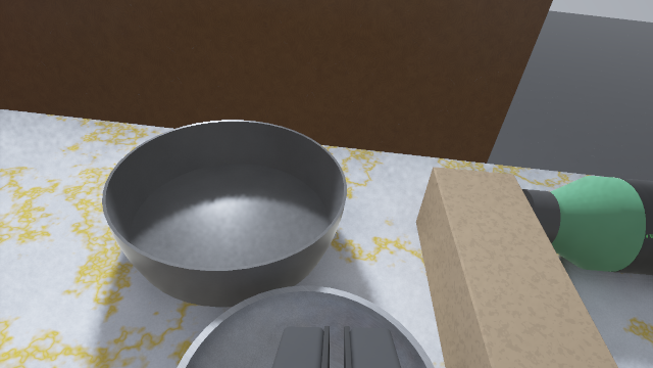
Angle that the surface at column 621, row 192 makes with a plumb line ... 80 deg
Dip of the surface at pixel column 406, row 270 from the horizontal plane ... 0 deg
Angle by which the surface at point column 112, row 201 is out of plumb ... 6 deg
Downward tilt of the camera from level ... 38 deg
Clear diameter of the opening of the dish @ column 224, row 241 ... 5 inches
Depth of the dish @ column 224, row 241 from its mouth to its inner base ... 1 inch
